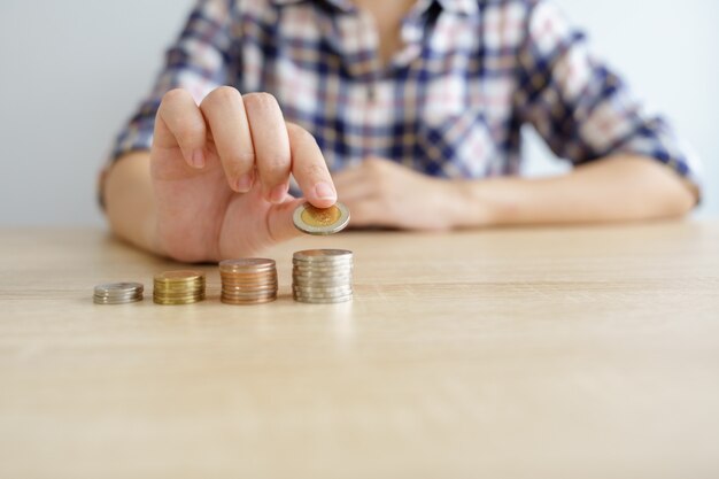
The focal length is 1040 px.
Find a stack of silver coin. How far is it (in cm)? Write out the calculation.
Location: (322, 276)
Opposite edges: (292, 279), (352, 272)
Span in the image = √((352 - 292)² + (279 - 272)²) = 60 px
True span ≈ 2.7 cm
Distance from the camera = focal length × true span / span in the image = 1040 × 2.7 / 60 = 46.8 cm
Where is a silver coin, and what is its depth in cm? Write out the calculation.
Location: (323, 300)
Opposite edges: (295, 300), (350, 300)
Span in the image = 350 - 295 = 55 px
True span ≈ 2.4 cm
Distance from the camera = focal length × true span / span in the image = 1040 × 2.4 / 55 = 45.4 cm
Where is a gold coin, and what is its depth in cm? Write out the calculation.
Location: (321, 218)
Opposite edges: (293, 219), (348, 218)
Span in the image = √((348 - 293)² + (219 - 218)²) = 55 px
True span ≈ 2.6 cm
Distance from the camera = focal length × true span / span in the image = 1040 × 2.6 / 55 = 49.2 cm
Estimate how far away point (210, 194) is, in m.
0.558
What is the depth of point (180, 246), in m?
0.573
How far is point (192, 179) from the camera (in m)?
0.554
